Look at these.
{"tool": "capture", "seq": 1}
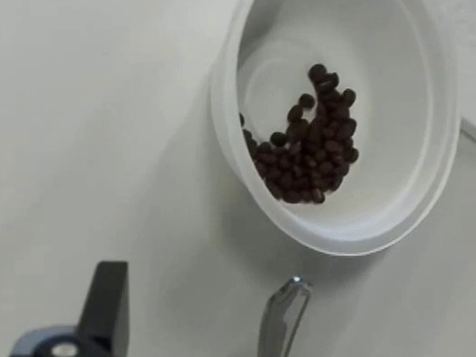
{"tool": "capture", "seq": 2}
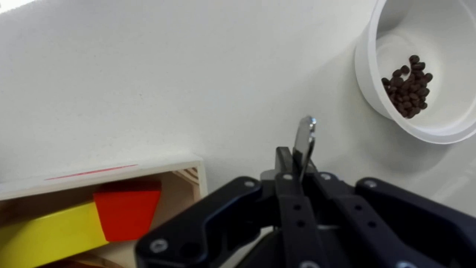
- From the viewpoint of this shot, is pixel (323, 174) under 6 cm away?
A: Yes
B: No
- B
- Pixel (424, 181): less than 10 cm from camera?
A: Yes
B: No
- B
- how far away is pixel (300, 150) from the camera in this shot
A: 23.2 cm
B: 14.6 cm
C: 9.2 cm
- B
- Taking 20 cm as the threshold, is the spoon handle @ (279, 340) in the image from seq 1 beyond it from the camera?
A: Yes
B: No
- A
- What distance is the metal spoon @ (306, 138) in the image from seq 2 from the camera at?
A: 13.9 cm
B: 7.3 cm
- A
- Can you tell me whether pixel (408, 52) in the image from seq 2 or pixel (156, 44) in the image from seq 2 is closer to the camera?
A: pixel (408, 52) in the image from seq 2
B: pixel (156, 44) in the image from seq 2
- B
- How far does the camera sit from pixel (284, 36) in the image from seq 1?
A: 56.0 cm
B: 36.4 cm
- B
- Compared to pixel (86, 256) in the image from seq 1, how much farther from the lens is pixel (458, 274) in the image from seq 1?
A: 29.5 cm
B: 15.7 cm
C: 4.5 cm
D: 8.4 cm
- B
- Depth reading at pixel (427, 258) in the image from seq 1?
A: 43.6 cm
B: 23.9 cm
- A
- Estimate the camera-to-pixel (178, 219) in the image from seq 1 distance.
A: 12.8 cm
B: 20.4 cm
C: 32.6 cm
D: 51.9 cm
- C
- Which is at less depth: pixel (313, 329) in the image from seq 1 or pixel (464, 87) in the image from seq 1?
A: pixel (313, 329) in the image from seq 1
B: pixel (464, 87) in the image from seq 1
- A
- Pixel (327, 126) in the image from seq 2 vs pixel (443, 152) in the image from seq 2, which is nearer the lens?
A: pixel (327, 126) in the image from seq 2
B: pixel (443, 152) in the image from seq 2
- A
